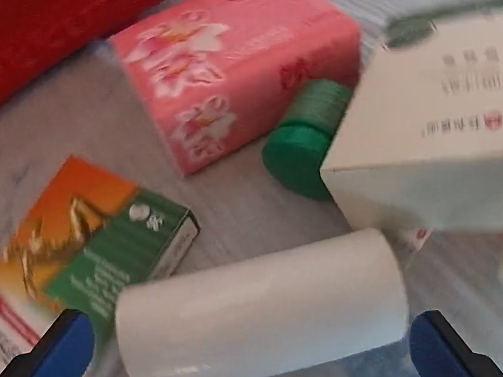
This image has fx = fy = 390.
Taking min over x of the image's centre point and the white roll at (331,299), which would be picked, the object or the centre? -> the centre
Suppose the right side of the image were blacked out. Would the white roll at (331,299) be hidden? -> yes
